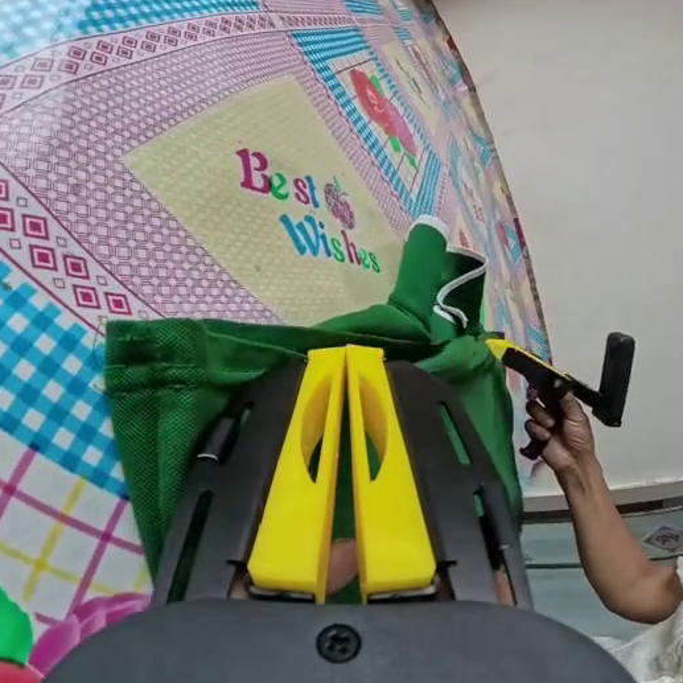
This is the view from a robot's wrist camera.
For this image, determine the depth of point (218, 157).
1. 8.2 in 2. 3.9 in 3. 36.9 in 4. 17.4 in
1. 8.2 in
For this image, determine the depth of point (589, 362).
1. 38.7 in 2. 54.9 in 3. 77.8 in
2. 54.9 in
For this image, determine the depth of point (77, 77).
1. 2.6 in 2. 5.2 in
2. 5.2 in
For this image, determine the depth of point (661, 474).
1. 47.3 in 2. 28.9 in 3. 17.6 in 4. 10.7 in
1. 47.3 in
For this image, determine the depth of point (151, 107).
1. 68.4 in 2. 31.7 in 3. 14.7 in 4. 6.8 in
4. 6.8 in
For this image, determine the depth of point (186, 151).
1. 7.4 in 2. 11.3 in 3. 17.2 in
1. 7.4 in
